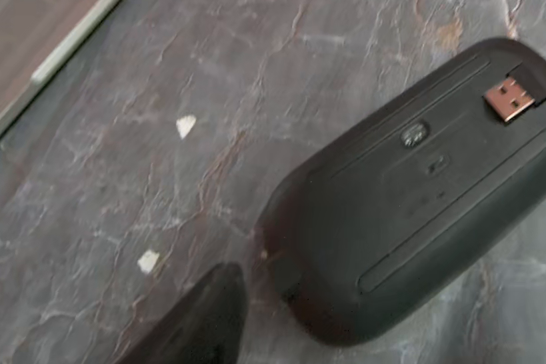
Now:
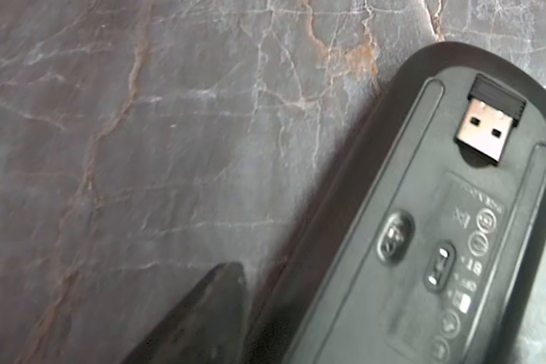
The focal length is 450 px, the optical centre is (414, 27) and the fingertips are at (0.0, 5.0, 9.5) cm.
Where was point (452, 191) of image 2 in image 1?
[467, 127]
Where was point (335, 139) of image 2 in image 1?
[413, 83]
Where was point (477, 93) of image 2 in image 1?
[514, 74]
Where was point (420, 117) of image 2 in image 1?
[461, 73]
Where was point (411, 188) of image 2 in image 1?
[437, 112]
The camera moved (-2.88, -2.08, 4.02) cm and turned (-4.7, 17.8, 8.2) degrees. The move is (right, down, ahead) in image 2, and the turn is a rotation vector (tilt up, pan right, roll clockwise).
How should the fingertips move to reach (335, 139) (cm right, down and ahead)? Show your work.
Same point in image 1: (413, 83)
Lens distortion: small
Without the rotation = (413, 83) rotated by (4.7, -17.8, -8.2) degrees = (275, 57)
Shift in y = 57 - 139 = -82 px
Pixels from centre = 57 - 27 = 30 px
Depth = (focal length * move down - pixels from centre * move ahead) / shift = (450 * (-2.08) - 30 * 4.02) / (-82) = (-936 - 120.6) / (-82) = -1056.6 / (-82) = 12.9 cm
Right of the camera: about -2.3 cm
Down from the camera: about 3.0 cm
From the fingertips = (right, down, depth) - fingertips = (-2.3, 3.0, 12.9) - (0.0, 5.0, 9.5) = (-2.3, -2.0, 3.4) cm
Between the fingers? no
